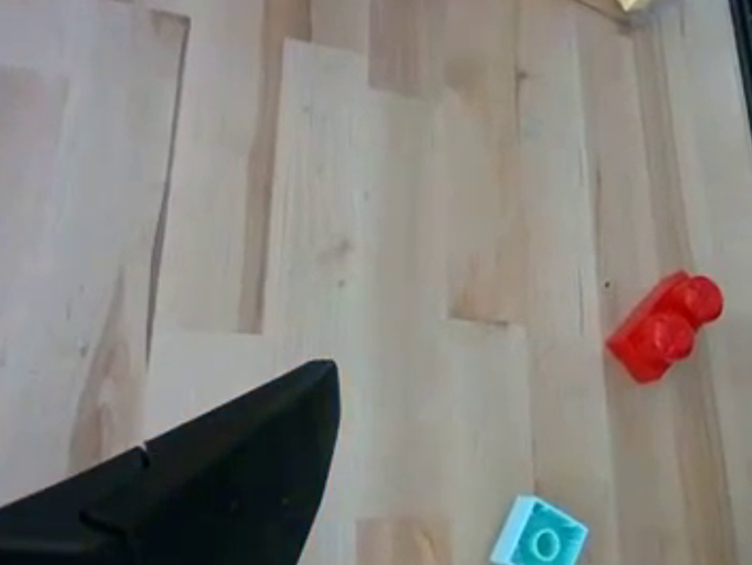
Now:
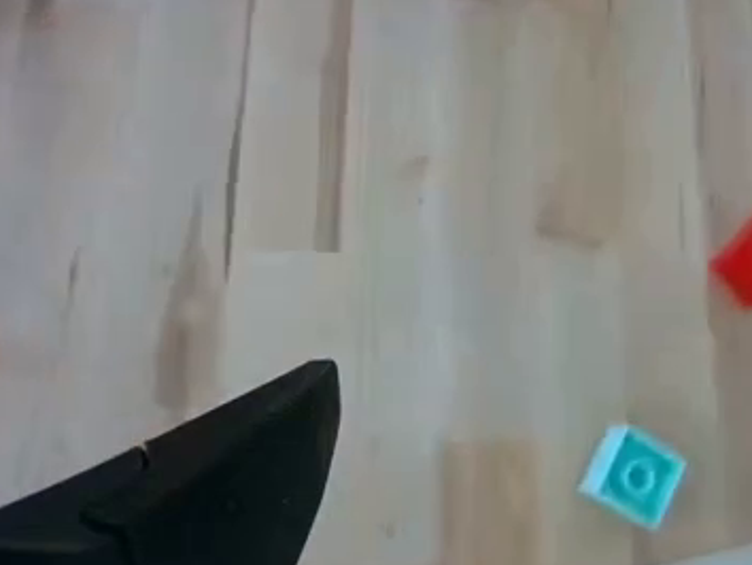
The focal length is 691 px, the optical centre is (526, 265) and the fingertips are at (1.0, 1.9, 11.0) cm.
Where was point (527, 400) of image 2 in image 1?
[441, 475]
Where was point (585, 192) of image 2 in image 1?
[495, 277]
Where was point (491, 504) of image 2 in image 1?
out of view
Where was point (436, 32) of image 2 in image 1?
[359, 123]
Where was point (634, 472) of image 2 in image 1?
[542, 540]
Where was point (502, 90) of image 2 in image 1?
[419, 179]
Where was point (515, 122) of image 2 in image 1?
[431, 209]
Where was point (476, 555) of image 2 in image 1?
out of view
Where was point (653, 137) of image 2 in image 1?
[555, 226]
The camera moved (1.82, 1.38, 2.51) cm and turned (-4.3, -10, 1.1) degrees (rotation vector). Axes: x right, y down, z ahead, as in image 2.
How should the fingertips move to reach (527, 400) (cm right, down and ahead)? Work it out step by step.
Same point in image 1: (441, 475)
Lens distortion: small
With the camera's turn undone = (441, 475) rotated by (4.3, 10, -1.1) degrees = (566, 419)
Disparity in x = 566 − 527 = 39 px
Pixels from centre = 566 − 526 = 40 px
Depth = (focal length × move right − pixels from centre × move ahead) ÷ disparity = (691 × 1.82 − 40 × 2.51) ÷ 39 = (1257.62 − 100.4) ÷ 39 = 1157.22 ÷ 39 = 29.7 cm
Right of the camera = (x − centre x) × depth ÷ focal length = (527 − 526) × 29.7 ÷ 691 = 0.0 cm
Down from the camera = (y − centre y) × depth ÷ focal length = (400 − 265) × 29.7 ÷ 691 = 5.8 cm
Offset = (right, down, depth) − fingertips = (0.0, 5.8, 29.7) − (1.0, 1.9, 11.0) = (-1.0, 3.9, 18.7) cm
Is that point where the fingertips would close? no
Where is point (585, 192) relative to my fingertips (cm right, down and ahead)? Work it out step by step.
Same point in image 1: (495, 277)
Lens distortion: small
With the camera's turn undone = (495, 277) rotated by (4.3, 10, -1.1) degrees = (616, 224)
Disparity in y = 224 − 192 = 32 px
Pixels from centre = 224 − 265 = -41 px
Depth = (focal length × move down − pixels from centre × move ahead) ÷ disparity = (691 × 1.38 − (-41) × 2.51) ÷ 32 = (953.58 − (-102.91)) ÷ 32 = 1056.49 ÷ 32 = 33.0 cm
Right of the camera = (x − centre x) × depth ÷ focal length = (585 − 526) × 33.0 ÷ 691 = 2.8 cm
Down from the camera = (y − centre y) × depth ÷ focal length = (192 − 265) × 33.0 ÷ 691 = -3.5 cm
Offset = (right, down, depth) − fingertips = (2.8, -3.5, 33.0) − (1.0, 1.9, 11.0) = (1.8, -5.4, 22.0) cm
Is that point where the fingertips would close? no
